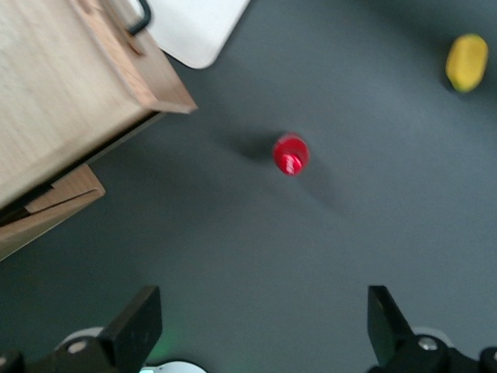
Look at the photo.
**how wide the fruit is, in inches? Tell me briefly.**
2.4 in

**Of the fruit and the handle, which is a longer way from the camera? Tell me briefly.**
Looks like the fruit.

**What is the direct line distance between the bottle near (290, 154) and the handle near (145, 10), in inches? Tell me briefly.**
Around 9.0 in, point to point.

**Say the depth of the bottle. [inches] Tell me briefly.**
Approximately 17.9 in.

